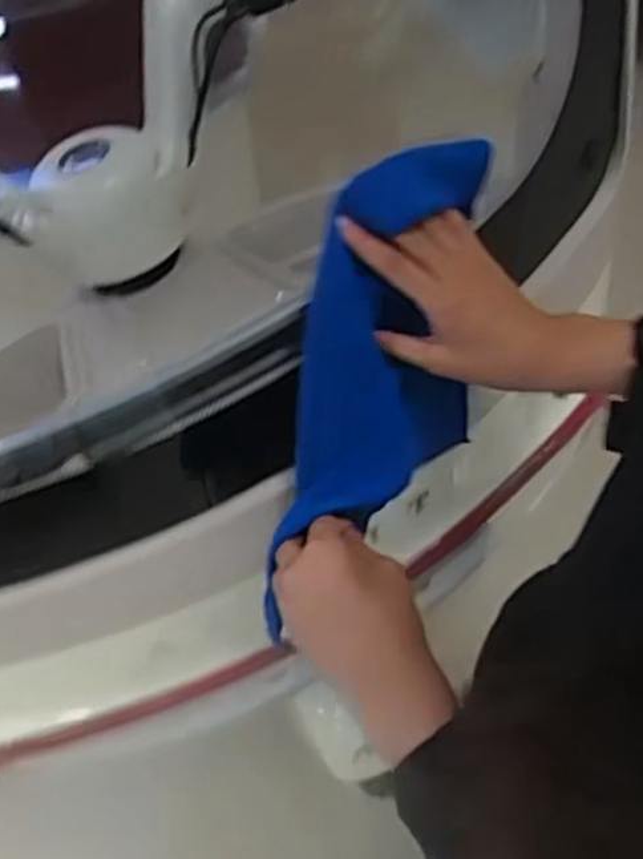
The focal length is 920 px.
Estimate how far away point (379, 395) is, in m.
0.544
